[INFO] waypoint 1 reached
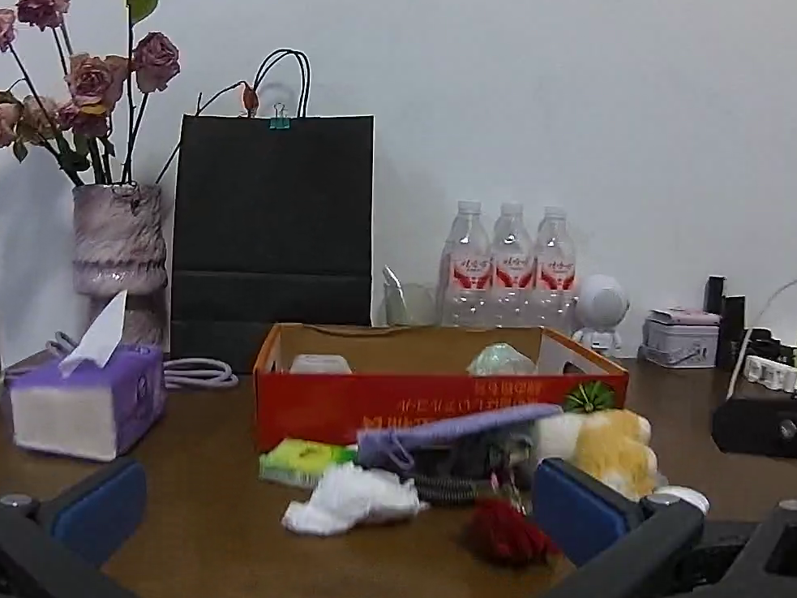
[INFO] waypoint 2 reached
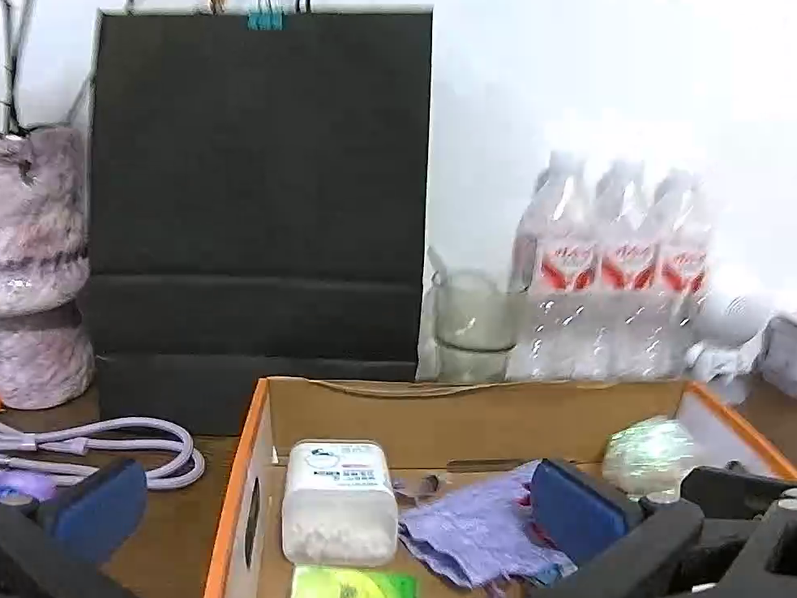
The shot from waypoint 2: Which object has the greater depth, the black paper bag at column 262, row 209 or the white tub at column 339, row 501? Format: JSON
{"answer": "black paper bag"}

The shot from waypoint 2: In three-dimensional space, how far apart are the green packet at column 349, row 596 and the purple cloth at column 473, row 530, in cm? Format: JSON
{"answer_cm": 9.9}

